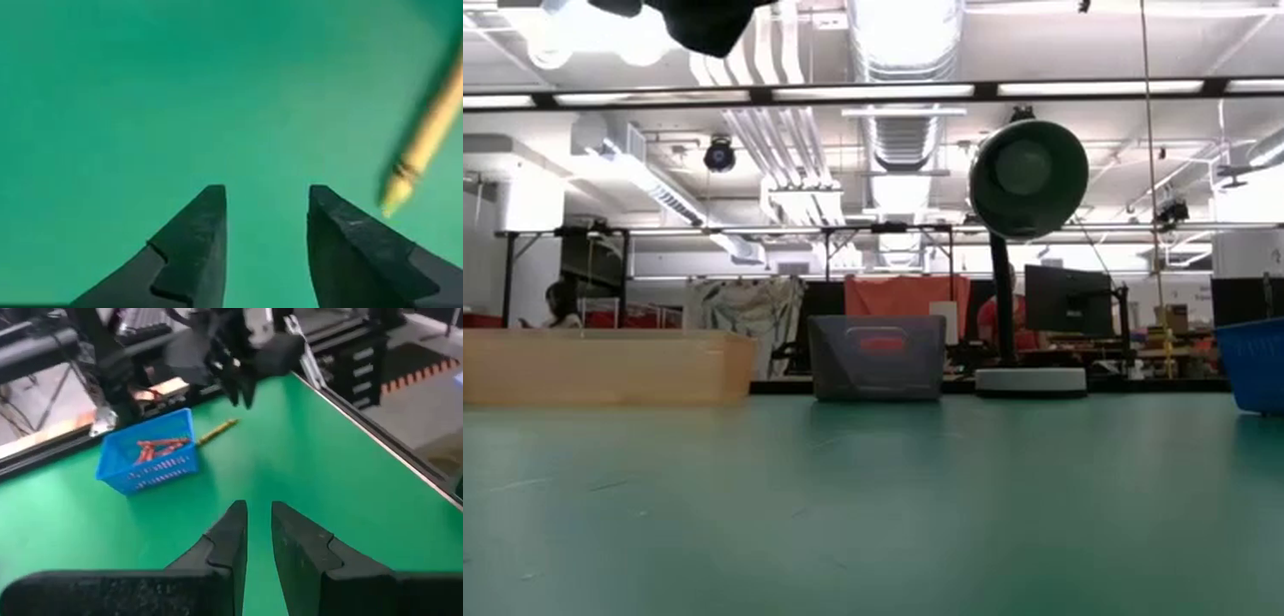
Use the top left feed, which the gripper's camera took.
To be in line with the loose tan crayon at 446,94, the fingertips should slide 6.7 centimetres right.
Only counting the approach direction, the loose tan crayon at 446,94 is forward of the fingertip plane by 6.3 centimetres.
